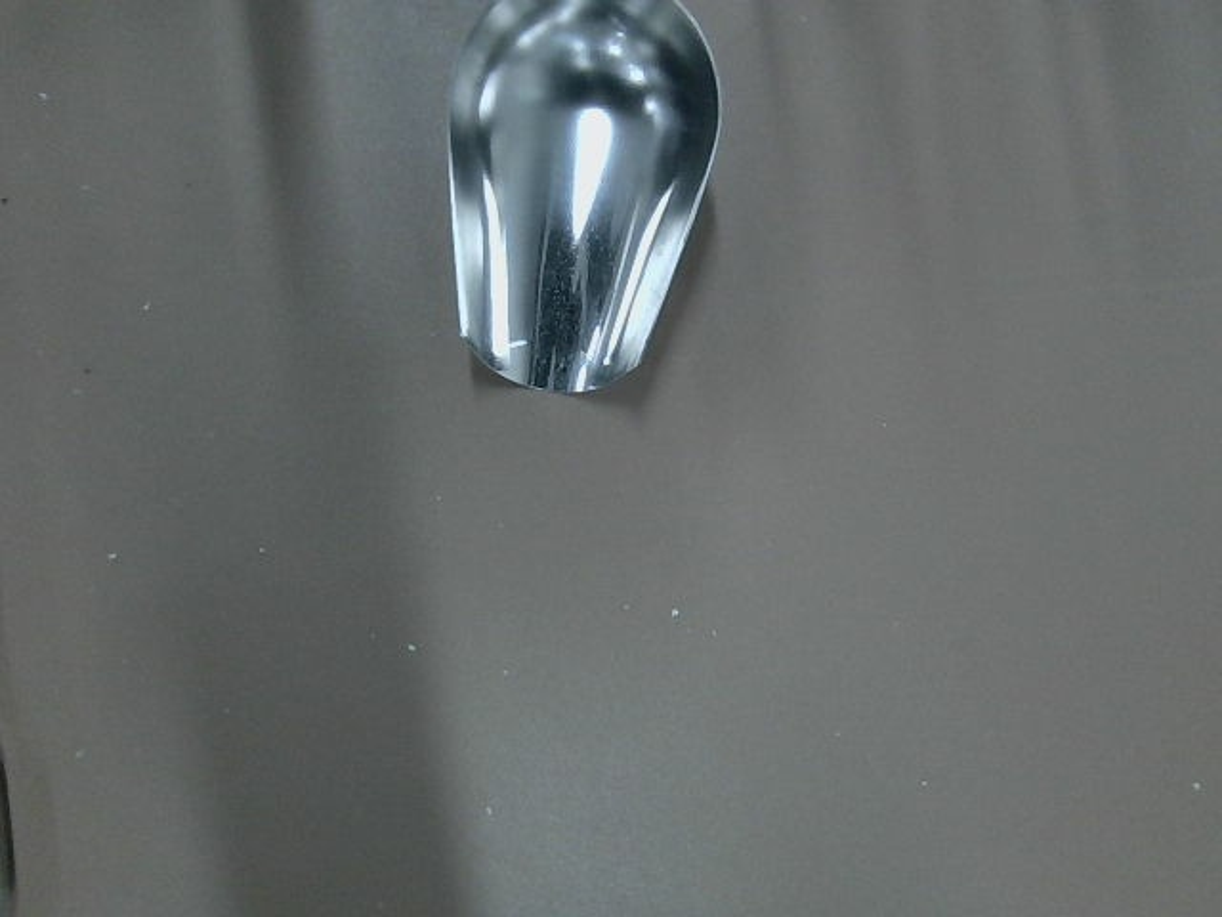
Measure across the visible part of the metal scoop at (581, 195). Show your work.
True size ≈ 9.1 cm
Opposite edges: (451, 195), (701, 195)
Size in pixels = 701 - 451 = 250 px
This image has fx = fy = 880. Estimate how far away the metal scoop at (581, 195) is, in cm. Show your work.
Distance from the camera = focal length * true size / size in pixels = 880 * 9.1 / 250 = 32.0 cm
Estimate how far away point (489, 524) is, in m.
0.34
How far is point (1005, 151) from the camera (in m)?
0.36
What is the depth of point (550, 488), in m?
0.35
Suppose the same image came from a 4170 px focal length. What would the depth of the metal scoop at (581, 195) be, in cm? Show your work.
Distance from the camera = focal length * true size / size in pixels = 4170 * 9.1 / 250 = 151.8 cm
